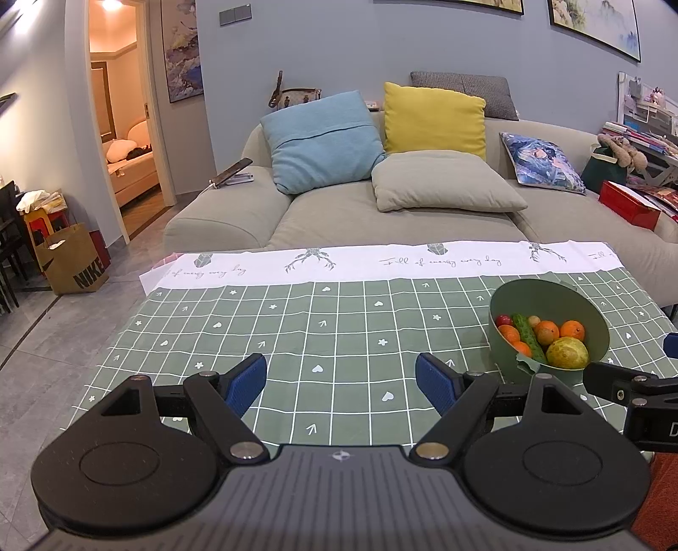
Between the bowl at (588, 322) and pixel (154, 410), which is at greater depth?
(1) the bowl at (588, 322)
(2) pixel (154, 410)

(1) the bowl at (588, 322)

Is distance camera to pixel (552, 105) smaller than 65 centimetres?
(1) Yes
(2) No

(2) No

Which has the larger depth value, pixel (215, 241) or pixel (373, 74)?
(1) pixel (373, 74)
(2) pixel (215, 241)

(1) pixel (373, 74)

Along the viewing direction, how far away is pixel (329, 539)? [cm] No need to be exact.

4 centimetres

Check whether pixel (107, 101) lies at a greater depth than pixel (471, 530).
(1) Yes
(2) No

(1) Yes

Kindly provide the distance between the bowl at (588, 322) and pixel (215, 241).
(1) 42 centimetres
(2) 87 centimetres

(2) 87 centimetres

